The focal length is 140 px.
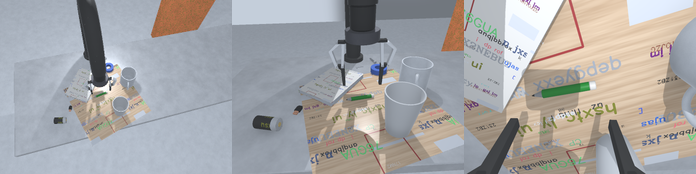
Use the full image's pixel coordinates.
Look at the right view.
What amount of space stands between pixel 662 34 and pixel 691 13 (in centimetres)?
3.3

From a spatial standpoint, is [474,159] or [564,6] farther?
[474,159]

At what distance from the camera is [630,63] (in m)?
0.18

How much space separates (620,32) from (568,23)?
0.194 ft

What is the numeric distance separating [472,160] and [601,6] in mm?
341

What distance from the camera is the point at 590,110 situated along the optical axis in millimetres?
223

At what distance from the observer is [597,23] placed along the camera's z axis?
15.9 cm

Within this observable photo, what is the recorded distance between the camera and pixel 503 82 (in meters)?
0.18

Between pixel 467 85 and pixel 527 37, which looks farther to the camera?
pixel 467 85

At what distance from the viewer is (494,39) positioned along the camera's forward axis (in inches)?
5.94

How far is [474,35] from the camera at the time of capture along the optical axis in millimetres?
148

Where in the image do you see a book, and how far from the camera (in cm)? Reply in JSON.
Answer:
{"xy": [501, 45], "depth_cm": 15.4}

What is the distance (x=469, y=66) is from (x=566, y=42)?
114 millimetres

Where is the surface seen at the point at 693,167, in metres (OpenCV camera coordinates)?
(0.246, 0.175, 0.315)

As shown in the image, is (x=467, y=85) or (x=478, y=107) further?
(x=478, y=107)

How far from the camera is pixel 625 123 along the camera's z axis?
0.24m

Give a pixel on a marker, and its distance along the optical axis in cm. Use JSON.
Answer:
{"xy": [566, 89], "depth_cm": 18.9}

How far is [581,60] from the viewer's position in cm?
18.1

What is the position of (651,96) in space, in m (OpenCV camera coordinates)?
(0.104, 0.014, 0.213)
